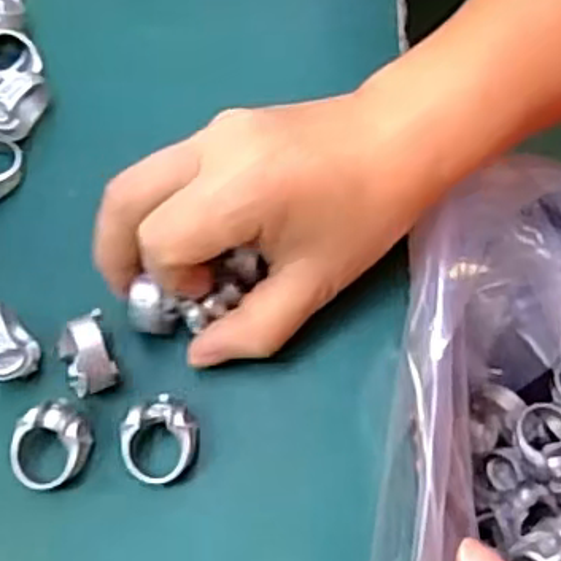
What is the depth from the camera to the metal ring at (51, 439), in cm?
31.2
